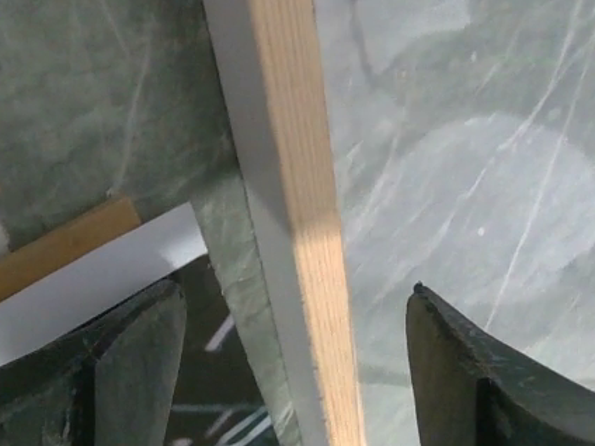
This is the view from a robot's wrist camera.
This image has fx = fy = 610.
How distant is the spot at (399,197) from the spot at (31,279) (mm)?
~116 millimeters

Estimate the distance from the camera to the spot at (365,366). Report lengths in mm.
~231 millimeters

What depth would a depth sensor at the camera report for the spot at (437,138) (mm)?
~199 millimeters

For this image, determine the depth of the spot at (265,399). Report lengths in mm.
~202 millimeters

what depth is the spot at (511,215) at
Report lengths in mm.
~248 millimeters

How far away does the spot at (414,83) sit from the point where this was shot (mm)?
~182 millimeters

